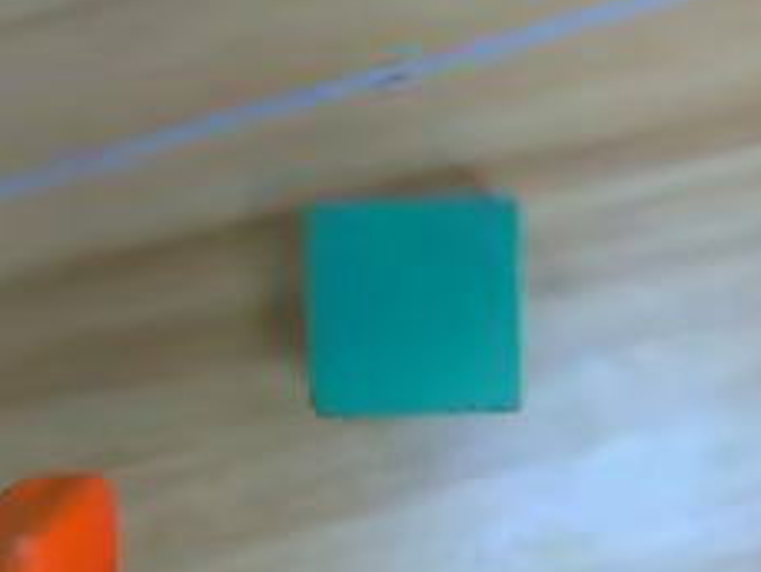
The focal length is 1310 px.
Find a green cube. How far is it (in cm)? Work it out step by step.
Position in the image: (410, 277)
Edge pixels: (410, 201), (415, 414)
Size in pixels = √((415 − 410)² + (414 − 201)²) = 213 px
Physical size ≈ 4.0 cm
Distance from the camera = focal length × physical size / size in pixels = 1310 × 4.0 / 213 = 24.6 cm
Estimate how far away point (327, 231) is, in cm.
24.3
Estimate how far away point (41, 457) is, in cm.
28.9
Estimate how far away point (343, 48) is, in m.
0.275
